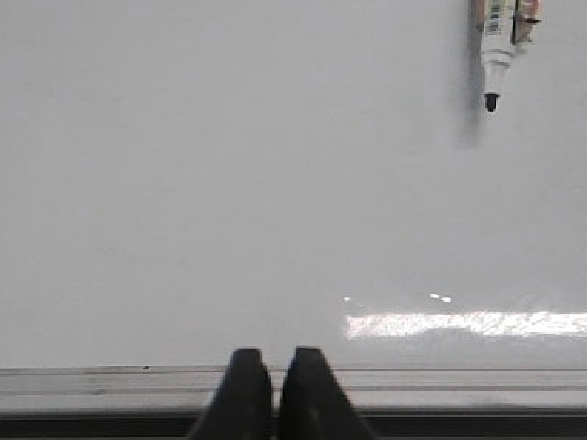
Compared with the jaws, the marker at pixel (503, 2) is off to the right.
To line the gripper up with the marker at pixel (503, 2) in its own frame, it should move 10 cm right and 3 cm up.
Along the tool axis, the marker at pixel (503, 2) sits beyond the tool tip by 25 cm.
